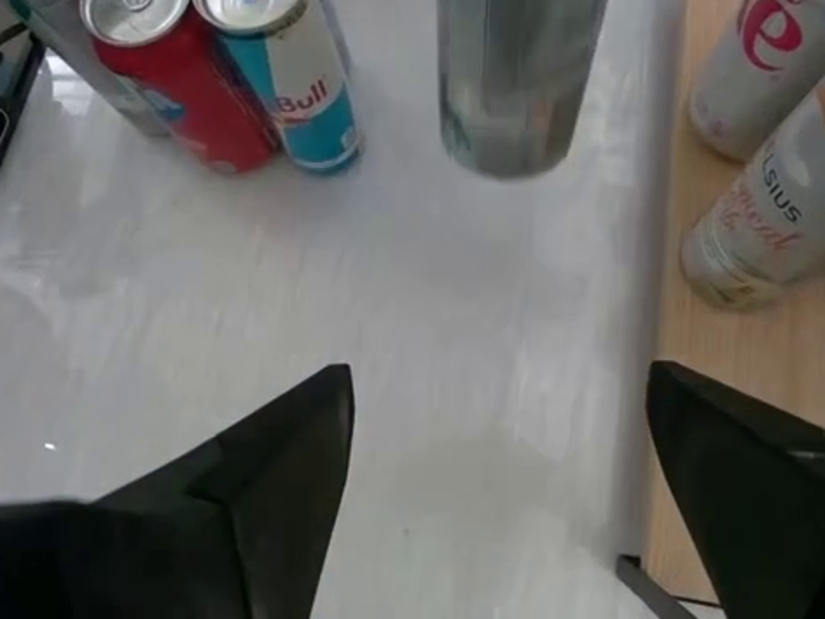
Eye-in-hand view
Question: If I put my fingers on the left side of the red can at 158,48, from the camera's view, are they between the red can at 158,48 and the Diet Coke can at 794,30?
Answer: no

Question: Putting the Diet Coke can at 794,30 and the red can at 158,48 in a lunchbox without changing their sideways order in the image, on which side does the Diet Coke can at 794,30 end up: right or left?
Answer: right

